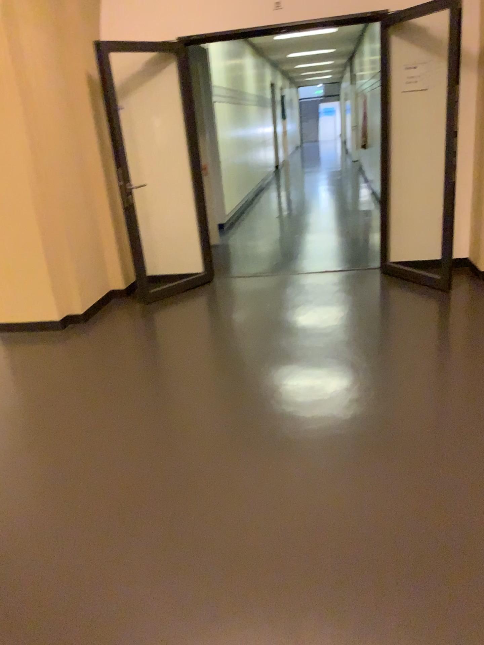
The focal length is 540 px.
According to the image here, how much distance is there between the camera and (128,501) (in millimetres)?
2320

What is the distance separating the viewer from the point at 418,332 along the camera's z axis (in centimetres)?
371

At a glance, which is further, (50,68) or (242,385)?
(50,68)

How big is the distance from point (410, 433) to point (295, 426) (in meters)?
0.57

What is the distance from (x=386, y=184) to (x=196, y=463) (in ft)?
11.1

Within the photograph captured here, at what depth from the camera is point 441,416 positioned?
2.71 m

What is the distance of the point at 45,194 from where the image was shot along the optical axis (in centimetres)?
417

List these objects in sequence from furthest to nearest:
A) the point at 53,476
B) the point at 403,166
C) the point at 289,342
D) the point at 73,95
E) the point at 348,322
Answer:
1. the point at 403,166
2. the point at 73,95
3. the point at 348,322
4. the point at 289,342
5. the point at 53,476

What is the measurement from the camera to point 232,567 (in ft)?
6.28

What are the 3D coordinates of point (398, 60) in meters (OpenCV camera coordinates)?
(1.33, -2.15, 4.55)

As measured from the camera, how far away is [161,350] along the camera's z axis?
12.7 ft

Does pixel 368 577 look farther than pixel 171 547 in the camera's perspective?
No

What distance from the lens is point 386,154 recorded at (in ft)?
15.8

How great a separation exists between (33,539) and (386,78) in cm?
434

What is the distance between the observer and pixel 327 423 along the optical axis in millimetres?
2752

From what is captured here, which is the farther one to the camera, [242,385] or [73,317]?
[73,317]

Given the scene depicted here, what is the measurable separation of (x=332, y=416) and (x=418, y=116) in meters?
3.04

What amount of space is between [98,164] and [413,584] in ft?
13.6

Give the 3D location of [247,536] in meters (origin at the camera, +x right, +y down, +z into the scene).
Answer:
(0.02, 0.84, 2.05)

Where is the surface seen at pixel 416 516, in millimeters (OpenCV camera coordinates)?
(672, 772, 2068)

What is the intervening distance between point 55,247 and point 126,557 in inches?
114

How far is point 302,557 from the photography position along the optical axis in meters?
1.93

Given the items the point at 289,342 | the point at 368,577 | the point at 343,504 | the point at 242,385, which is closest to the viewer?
the point at 368,577
